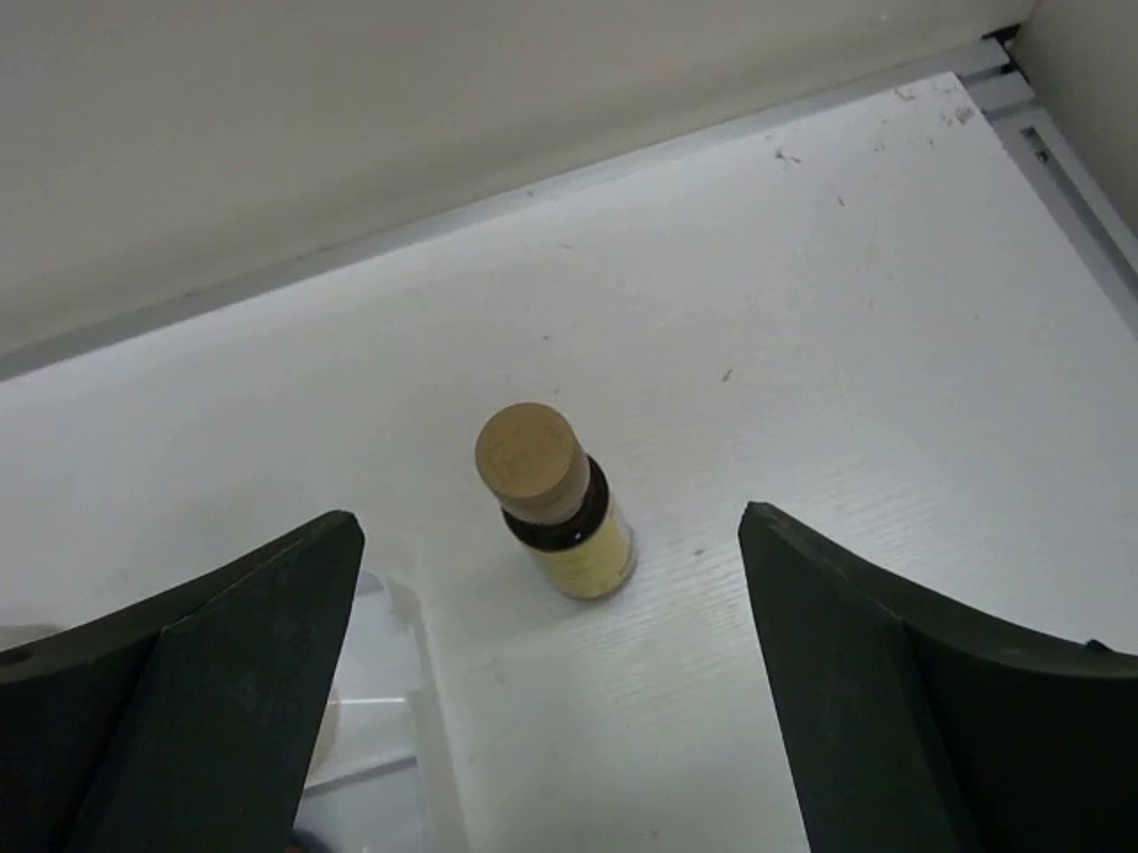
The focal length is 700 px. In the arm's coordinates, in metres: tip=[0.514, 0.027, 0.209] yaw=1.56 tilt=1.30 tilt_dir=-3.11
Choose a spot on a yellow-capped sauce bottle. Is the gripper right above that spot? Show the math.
Yellow-capped sauce bottle: at (552, 489)
Where the gripper would land: (628, 638)
Offset right in the image ≈ -0.005 m
Offset up in the image ≈ 0.019 m
Image right, in the arm's axes = (cos(yaw), sin(yaw)) = (cos(1.56), sin(1.56)) = (0.011, 1.000)
Image up, in the arm's axes = (-sin(yaw), cos(yaw)) = (-1.000, 0.011)
Move = offset right × image right + offset up × image up = -0.005 × (0.011, 1.000) + 0.019 × (-1.000, 0.011) = (-0.019, -0.005) m
New position = tip + move = (0.514, 0.027) + (-0.019, -0.005) = (0.495, 0.022) m
Distance to move = √((-0.019)² + (-0.005)²) = 0.01965 m
Lined up (within 0.02 m)? 0.01965 < 0.02, so yes
